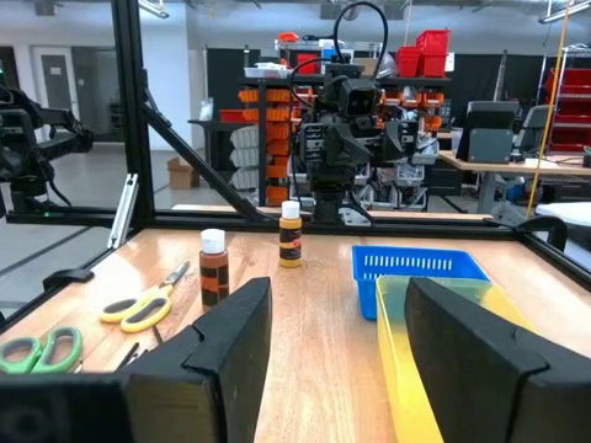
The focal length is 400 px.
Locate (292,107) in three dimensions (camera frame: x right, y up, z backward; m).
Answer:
(-0.019, 0.705, -2.479)

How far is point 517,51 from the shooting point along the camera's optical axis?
14.225 ft

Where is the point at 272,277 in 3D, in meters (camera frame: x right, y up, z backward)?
(-0.033, -0.082, -0.582)

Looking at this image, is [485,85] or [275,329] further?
[485,85]

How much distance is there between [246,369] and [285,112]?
102.77 inches

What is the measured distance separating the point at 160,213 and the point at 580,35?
16.699 ft

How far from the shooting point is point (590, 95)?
3516mm

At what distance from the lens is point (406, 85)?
2030mm

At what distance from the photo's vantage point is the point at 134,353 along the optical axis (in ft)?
1.319

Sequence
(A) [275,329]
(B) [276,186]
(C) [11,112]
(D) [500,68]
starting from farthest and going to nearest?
(D) [500,68] > (B) [276,186] > (C) [11,112] > (A) [275,329]

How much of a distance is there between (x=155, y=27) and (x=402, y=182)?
131.72 inches

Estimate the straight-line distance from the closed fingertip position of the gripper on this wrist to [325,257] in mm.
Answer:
553

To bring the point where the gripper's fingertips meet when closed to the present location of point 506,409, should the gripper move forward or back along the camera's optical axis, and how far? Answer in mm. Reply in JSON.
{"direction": "back", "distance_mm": 47}

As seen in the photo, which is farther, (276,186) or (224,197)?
(276,186)

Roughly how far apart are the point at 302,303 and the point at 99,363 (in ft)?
0.779

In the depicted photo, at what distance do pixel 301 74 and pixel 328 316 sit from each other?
2250mm

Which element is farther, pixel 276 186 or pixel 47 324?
pixel 276 186

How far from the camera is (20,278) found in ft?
8.175

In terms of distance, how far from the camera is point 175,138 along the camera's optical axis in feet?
2.409

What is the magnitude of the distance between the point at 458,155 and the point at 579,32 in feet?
10.548

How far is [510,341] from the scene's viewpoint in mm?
68

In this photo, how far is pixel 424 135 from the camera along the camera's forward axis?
2.162 meters

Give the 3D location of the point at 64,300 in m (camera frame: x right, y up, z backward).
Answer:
(-0.292, -0.100, -0.503)

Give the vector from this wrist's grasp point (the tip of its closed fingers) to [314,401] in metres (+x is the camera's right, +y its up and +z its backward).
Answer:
(0.005, -0.137, -0.234)

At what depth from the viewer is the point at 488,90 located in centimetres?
430.8

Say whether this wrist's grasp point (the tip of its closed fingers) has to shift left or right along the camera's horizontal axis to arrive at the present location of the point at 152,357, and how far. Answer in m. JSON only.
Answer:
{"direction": "left", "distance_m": 0.034}

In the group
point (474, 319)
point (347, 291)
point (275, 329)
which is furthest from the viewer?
point (347, 291)
